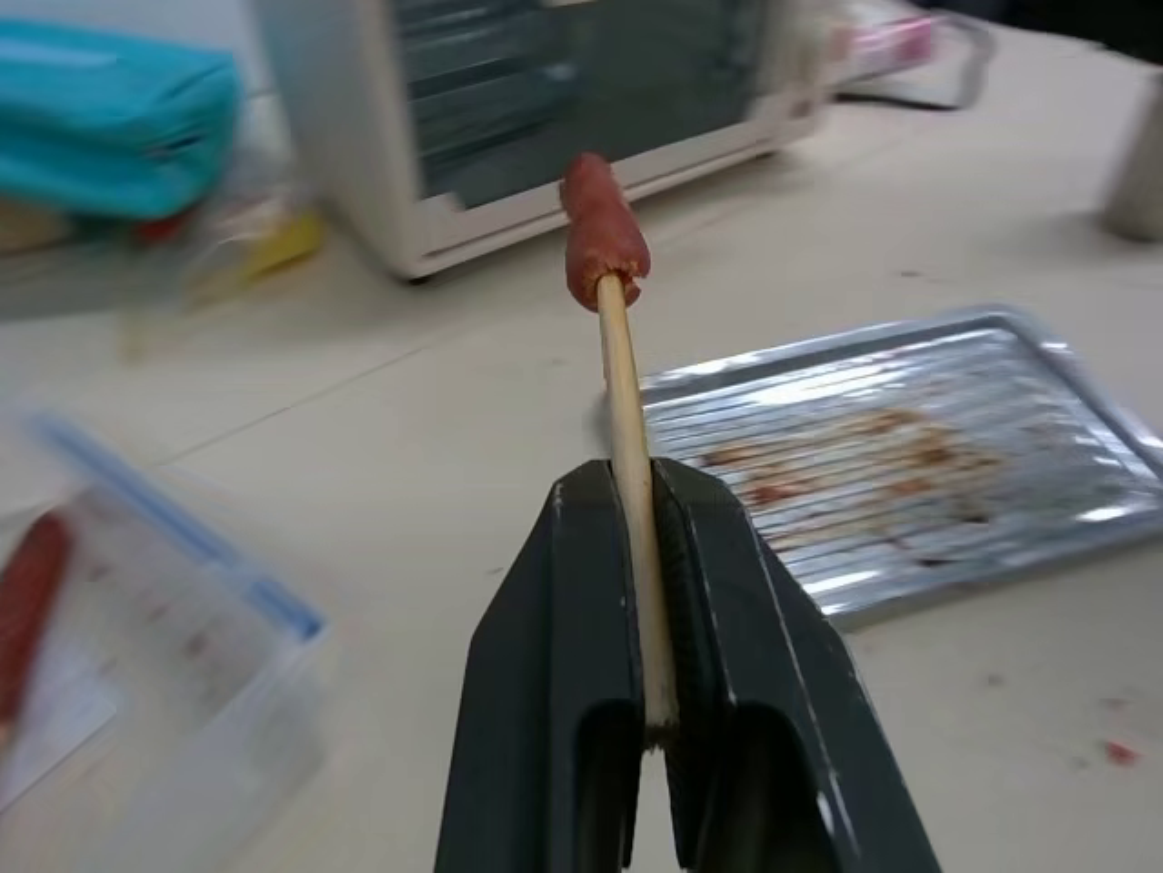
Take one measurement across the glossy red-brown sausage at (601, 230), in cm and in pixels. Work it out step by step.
Actual span ≈ 1.4 cm
Opposite edges: (568, 233), (639, 228)
Span in the image = √((639 - 568)² + (233 - 228)²) = 71 px
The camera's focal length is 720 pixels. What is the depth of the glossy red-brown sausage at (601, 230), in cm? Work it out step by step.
Depth = focal length × actual span / span in the image = 720 × 1.4 / 71 = 14.2 cm
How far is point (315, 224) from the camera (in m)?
0.43
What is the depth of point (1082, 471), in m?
0.29
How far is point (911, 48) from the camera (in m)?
0.55
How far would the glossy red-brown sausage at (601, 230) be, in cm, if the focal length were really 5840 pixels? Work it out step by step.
Depth = focal length × actual span / span in the image = 5840 × 1.4 / 71 = 115.2 cm
